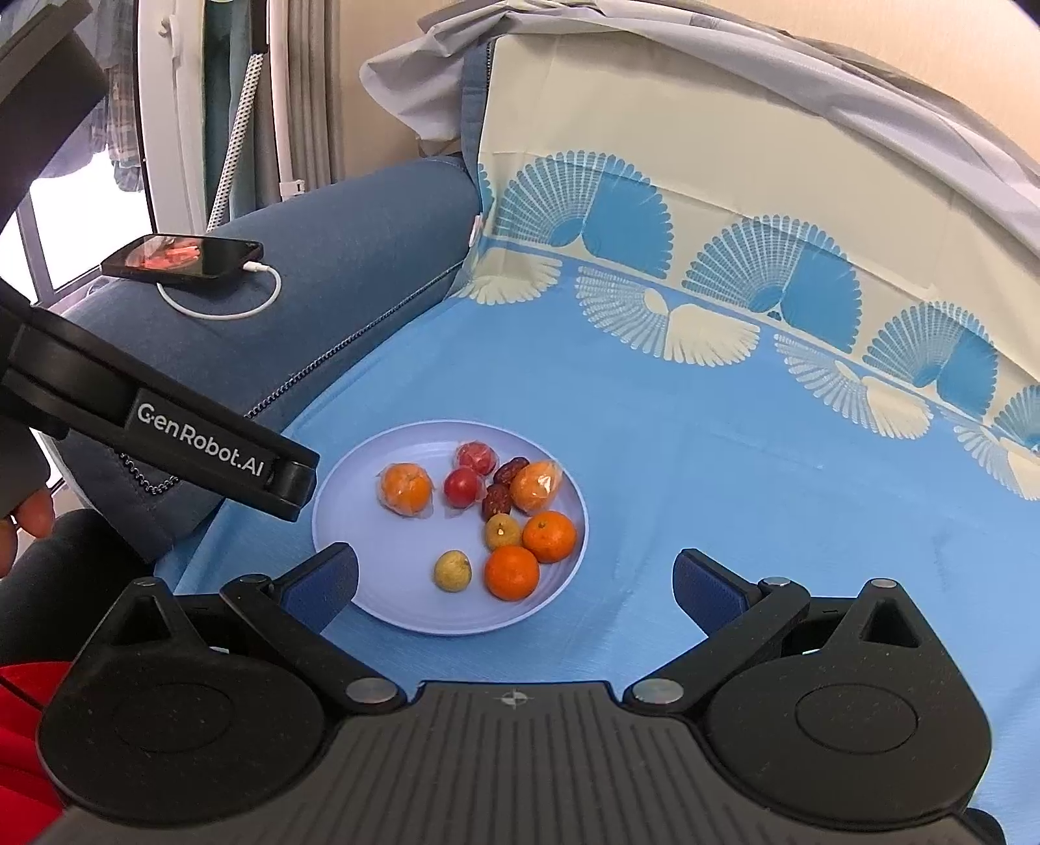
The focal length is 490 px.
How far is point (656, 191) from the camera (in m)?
0.59
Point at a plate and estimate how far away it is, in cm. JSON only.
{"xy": [398, 550], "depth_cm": 32.9}
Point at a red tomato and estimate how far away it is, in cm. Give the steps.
Pixel: (478, 455)
Edge pixels: (458, 449), (496, 464)
Apparent size = sqrt((496 - 458)^2 + (464 - 449)^2) = 41 px
Actual size ≈ 3.2 cm
Depth = focal length * actual size / apparent size = 490 * 3.2 / 41 = 38.2 cm
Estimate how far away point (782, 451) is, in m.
0.44
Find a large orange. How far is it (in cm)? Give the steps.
Pixel: (511, 573)
Edge pixels: (483, 573), (539, 573)
Apparent size = 539 - 483 = 56 px
Actual size ≈ 3.6 cm
Depth = focal length * actual size / apparent size = 490 * 3.6 / 56 = 31.5 cm
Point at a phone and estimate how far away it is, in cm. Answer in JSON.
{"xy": [171, 259], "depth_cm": 31.3}
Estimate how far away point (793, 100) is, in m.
0.45
